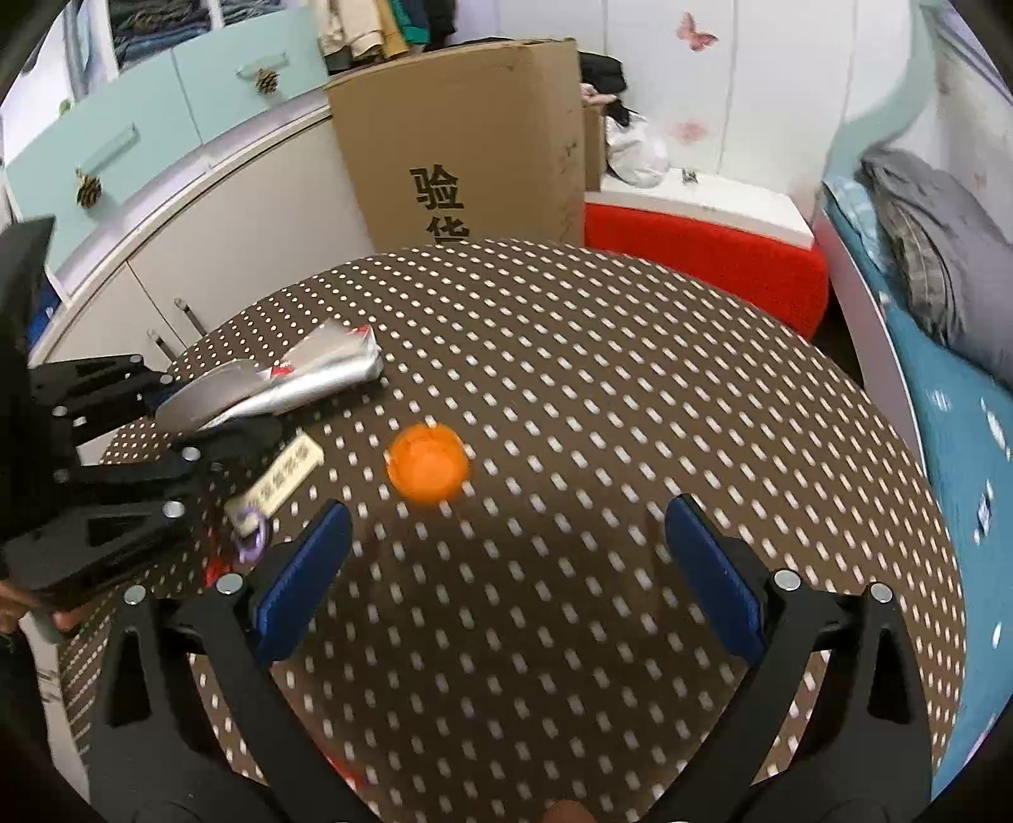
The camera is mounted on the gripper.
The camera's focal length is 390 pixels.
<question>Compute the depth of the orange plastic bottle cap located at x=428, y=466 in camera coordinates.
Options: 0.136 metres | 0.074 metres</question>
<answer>0.136 metres</answer>
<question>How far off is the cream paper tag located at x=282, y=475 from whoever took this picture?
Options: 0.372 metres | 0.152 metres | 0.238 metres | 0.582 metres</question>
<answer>0.152 metres</answer>
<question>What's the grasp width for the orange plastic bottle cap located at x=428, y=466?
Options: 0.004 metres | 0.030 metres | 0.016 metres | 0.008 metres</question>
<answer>0.030 metres</answer>
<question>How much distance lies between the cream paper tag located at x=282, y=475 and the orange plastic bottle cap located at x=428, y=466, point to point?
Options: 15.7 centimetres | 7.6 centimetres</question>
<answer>7.6 centimetres</answer>
